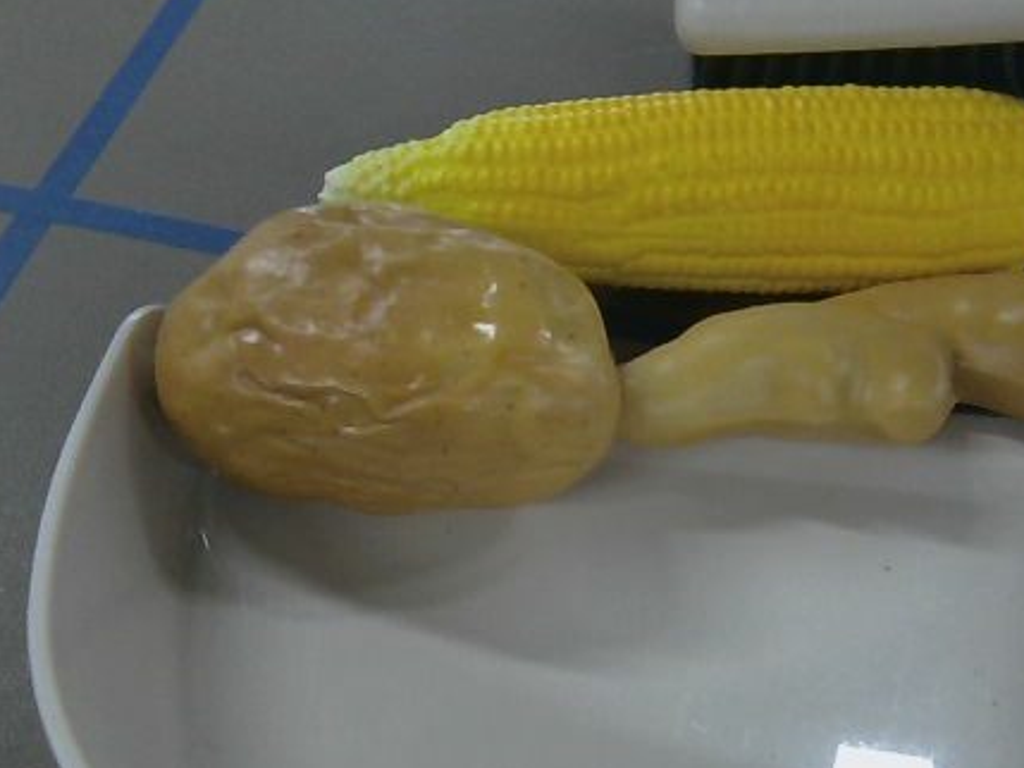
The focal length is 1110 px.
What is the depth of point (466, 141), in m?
0.253
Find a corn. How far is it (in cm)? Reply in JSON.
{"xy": [779, 187], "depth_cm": 25.7}
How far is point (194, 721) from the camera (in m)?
0.215
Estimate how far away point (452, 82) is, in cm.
33.3
